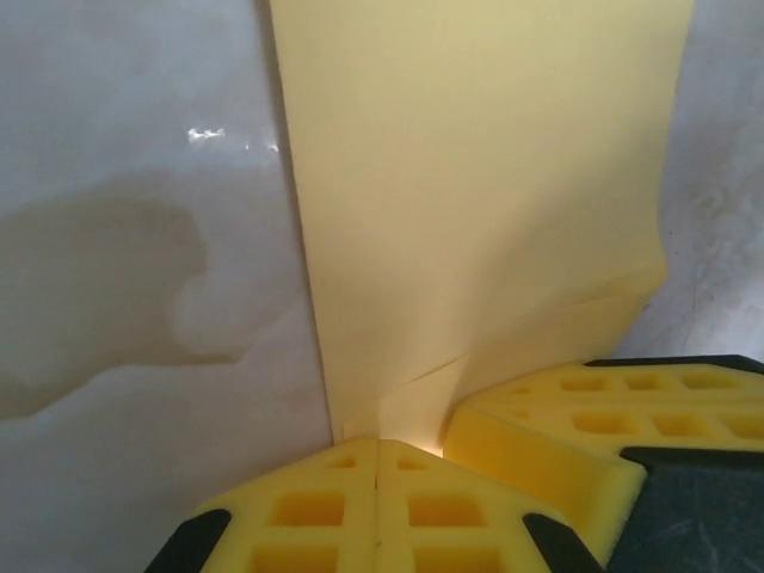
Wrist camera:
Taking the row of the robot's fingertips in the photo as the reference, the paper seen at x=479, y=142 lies above it.
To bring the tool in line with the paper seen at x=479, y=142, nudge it right.
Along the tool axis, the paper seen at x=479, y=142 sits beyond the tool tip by 1.6 cm.
